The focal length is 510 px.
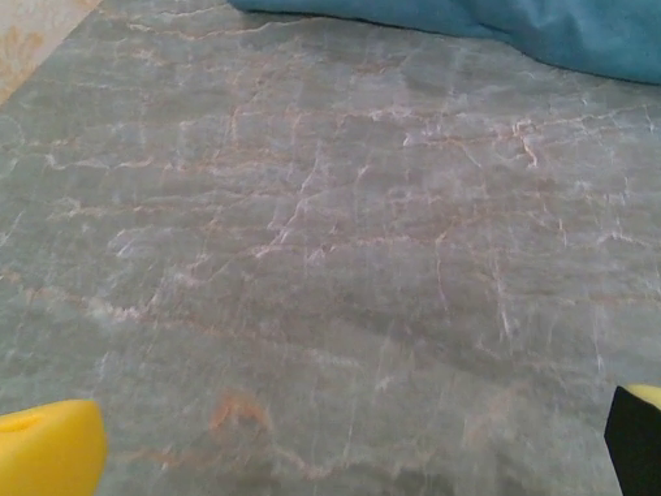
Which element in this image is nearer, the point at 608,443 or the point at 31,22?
the point at 608,443

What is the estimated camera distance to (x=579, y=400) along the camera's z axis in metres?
0.149

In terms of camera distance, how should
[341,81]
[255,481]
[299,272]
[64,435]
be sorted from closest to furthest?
[64,435]
[255,481]
[299,272]
[341,81]

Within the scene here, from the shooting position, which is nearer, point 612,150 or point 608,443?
point 608,443

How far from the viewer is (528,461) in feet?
0.470

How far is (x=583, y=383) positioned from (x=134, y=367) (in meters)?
0.141

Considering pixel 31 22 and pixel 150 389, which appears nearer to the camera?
pixel 150 389

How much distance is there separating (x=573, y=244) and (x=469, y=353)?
53mm

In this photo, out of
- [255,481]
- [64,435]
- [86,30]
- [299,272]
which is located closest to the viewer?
[64,435]

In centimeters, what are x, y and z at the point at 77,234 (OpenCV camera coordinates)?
(-9.7, -0.5, 19.8)

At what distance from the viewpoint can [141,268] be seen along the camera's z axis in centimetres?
18.8

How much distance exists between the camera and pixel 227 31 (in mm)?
241

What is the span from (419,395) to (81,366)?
111mm

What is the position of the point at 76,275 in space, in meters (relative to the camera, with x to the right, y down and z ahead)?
(-0.093, 0.010, 0.190)

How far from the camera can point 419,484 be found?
0.144m

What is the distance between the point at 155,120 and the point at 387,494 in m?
0.171

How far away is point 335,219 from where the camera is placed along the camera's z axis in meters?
0.186

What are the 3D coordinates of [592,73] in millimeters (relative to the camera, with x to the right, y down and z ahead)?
(106, -70, 199)

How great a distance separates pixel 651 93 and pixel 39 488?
22.7 centimetres

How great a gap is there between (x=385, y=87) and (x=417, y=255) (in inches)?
3.13

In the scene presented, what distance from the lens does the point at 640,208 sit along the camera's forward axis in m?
0.173

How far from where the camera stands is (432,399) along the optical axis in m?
0.154

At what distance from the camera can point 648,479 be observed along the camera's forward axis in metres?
0.083
